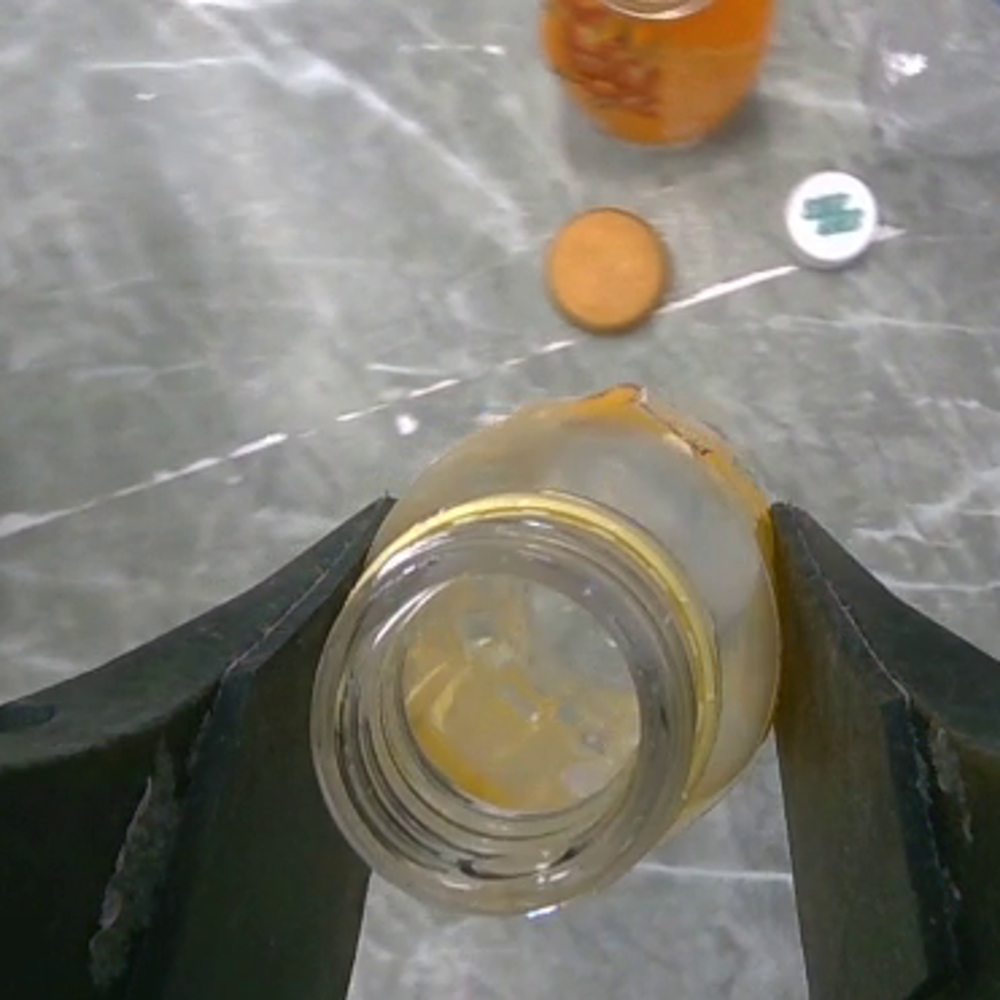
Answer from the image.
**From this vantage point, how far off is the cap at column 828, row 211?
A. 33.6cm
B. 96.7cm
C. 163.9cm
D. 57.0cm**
A. 33.6cm

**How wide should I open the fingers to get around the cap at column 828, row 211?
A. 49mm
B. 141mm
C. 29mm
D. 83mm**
C. 29mm

